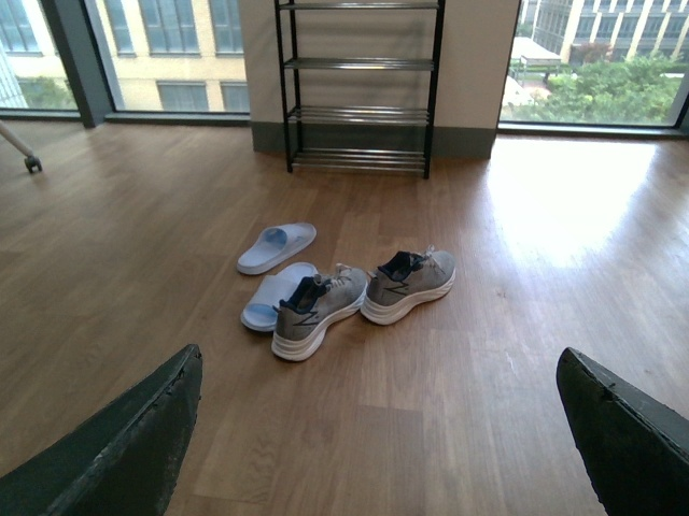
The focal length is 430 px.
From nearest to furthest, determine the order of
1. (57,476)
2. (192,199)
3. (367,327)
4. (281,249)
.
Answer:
1. (57,476)
2. (367,327)
3. (281,249)
4. (192,199)

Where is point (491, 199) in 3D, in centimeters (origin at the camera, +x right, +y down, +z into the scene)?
(47.2, -20.6, 137.7)

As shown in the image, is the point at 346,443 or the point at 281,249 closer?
the point at 346,443

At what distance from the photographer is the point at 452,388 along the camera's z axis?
2.366 ft

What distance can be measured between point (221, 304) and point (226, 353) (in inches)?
5.95

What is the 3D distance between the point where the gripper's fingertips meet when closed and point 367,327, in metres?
0.760

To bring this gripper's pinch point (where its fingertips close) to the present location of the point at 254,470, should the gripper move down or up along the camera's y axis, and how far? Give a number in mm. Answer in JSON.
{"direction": "down", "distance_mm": 271}

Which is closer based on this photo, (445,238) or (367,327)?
(367,327)

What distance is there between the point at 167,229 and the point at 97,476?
1.237 m

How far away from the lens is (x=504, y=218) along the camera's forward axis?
1262 millimetres

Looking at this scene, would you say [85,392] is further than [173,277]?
No

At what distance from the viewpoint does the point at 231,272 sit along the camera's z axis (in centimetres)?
101.9

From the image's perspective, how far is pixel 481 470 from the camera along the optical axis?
1.979ft

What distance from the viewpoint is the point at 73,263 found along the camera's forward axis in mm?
1042

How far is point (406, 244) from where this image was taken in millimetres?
1126

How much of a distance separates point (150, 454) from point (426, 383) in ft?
2.295

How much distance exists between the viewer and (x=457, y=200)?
136.6 centimetres

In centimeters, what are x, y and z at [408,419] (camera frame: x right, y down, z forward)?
(10.0, 24.6, 67.1)

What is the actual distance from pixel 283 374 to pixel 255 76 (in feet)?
4.013

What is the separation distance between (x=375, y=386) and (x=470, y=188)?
936 mm

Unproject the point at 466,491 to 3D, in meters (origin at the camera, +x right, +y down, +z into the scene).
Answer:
(0.164, 0.309, 0.574)

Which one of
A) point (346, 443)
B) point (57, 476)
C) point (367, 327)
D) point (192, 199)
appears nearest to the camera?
point (57, 476)

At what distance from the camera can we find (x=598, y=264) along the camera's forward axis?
104.9cm

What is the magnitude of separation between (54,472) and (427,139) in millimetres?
1565

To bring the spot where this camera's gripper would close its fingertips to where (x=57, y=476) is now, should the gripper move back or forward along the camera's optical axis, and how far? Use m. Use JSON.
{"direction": "back", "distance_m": 0.040}

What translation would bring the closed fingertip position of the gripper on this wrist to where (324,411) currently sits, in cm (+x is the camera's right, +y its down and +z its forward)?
(-4.0, 21.6, 58.7)

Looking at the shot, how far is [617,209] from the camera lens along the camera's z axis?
4.327 ft
